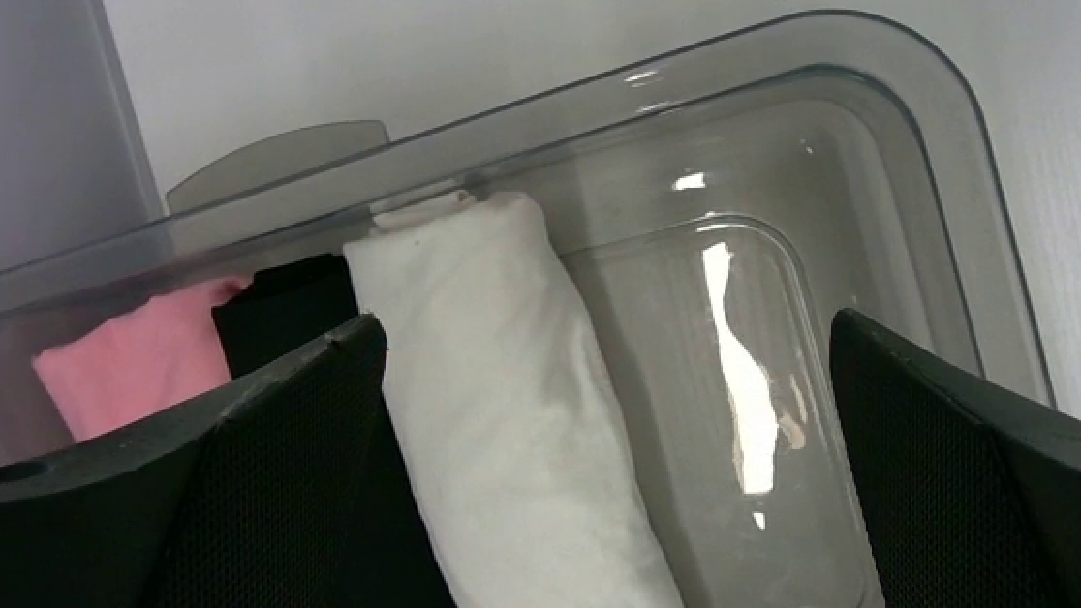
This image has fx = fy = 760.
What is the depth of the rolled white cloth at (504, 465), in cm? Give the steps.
True size ~ 8.9 cm
Edge pixels: (416, 495), (625, 426)
Size in the image = sqrt((625 - 416)**2 + (495 - 426)**2) = 220 px
Distance from the camera = focal length * true size / size in the image = 760 * 8.9 / 220 = 30.7 cm
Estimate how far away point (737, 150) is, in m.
0.300
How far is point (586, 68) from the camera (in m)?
0.309
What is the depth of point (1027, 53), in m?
0.267
